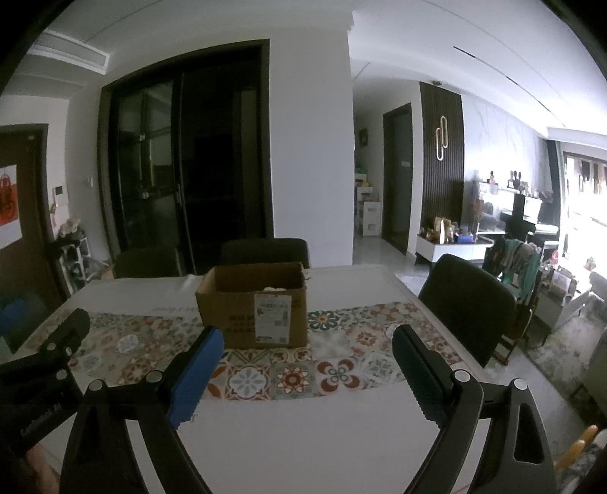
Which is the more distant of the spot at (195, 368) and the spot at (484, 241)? The spot at (484, 241).
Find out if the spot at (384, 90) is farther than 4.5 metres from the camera Nope.
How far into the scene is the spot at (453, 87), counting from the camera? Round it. 1.9 metres.
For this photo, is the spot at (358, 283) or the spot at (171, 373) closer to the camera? The spot at (171, 373).
